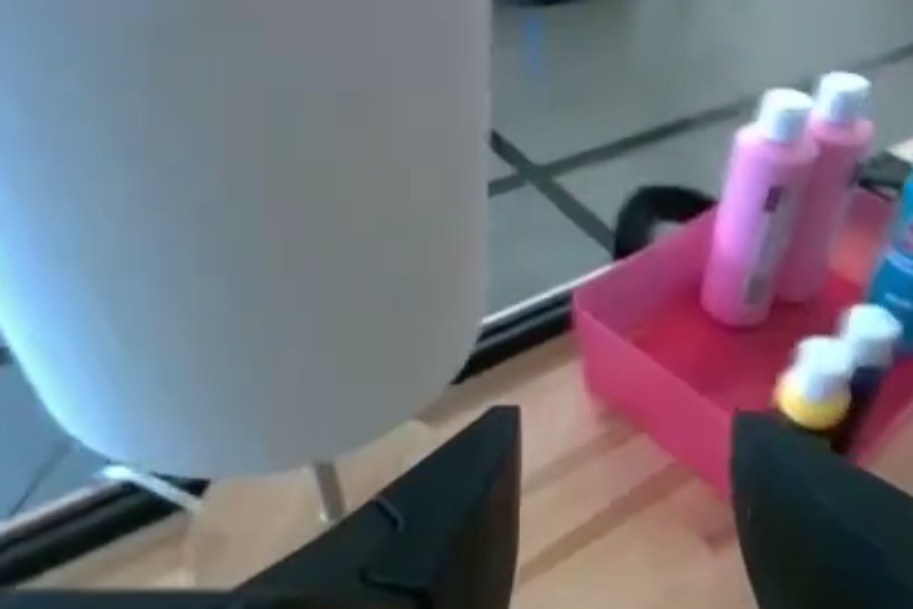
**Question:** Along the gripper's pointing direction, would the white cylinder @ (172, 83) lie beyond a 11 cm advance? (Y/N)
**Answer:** N

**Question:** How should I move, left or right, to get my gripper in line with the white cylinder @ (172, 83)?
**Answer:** left

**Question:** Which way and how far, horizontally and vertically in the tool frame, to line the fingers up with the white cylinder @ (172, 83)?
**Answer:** left: 8.4 cm, then up: 5.1 cm

